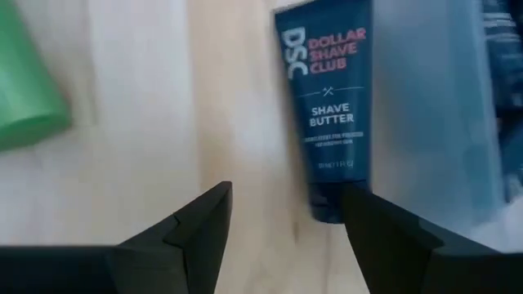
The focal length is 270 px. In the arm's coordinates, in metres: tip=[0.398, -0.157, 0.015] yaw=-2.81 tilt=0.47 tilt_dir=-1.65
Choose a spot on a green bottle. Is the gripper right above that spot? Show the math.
Green bottle: at (35, 115)
Where the gripper would land: (274, 188)
Error right in the picture ≈ -0.093 m
Error up in the picture ≈ 0.029 m
Picture right, in the arm's axes = (cos(yaw), sin(yaw)) = (cos(-2.81), sin(-2.81)) = (-0.946, -0.326)
Picture up, in the arm's axes = (-sin(yaw), cos(yaw)) = (0.326, -0.946)
Move = error right × picture right + error up × picture up = -0.093 × (-0.946, -0.326) + 0.029 × (0.326, -0.946) = (0.097, 0.003) m
New position = tip + move = (0.398, -0.157) + (0.097, 0.003) = (0.495, -0.154) m
Length of the move = √(0.097² + 0.003²) = 0.097 m
Lined up (within 0.02 m)? 0.097 ≥ 0.02, so no
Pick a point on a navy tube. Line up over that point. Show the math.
Navy tube: at (324, 28)
Where the gripper would land: (274, 188)
Error right in the picture ≈ 0.016 m
Error up in the picture ≈ 0.071 m
Picture right, in the arm's axes = (cos(yaw), sin(yaw)) = (cos(-2.81), sin(-2.81)) = (-0.946, -0.326)
Picture up, in the arm's axes = (-sin(yaw), cos(yaw)) = (0.326, -0.946)
Move = error right × picture right + error up × picture up = 0.016 × (-0.946, -0.326) + 0.071 × (0.326, -0.946) = (0.008, -0.072) m
New position = tip + move = (0.398, -0.157) + (0.008, -0.072) = (0.406, -0.229) m
Length of the move = √(0.008² + (-0.072)²) = 0.072 m
Lined up before moving (within 0.02 m)? 0.072 ≥ 0.02, so no
